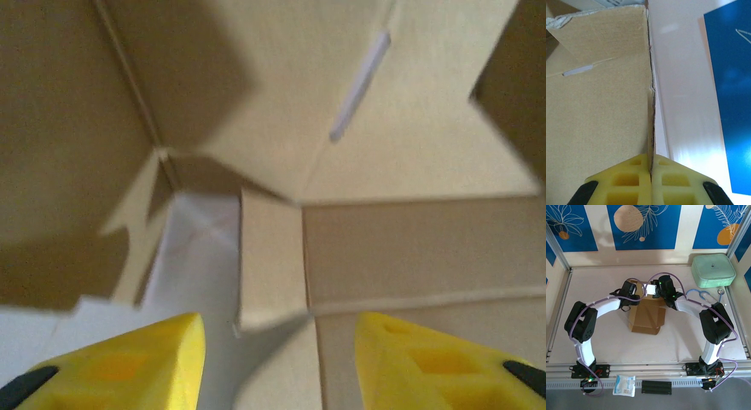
Looking through the camera, point <336, 397> is about 5.5 inches away.
Point <172, 266> lies at roughly 5.6 inches from the camera.
Point <328, 274> lies at roughly 5.8 inches from the camera.
Relative to the camera, point <515, 258> sits at a depth of 6.2 inches.
Point <362, 222> appears at a camera distance of 6.1 inches.
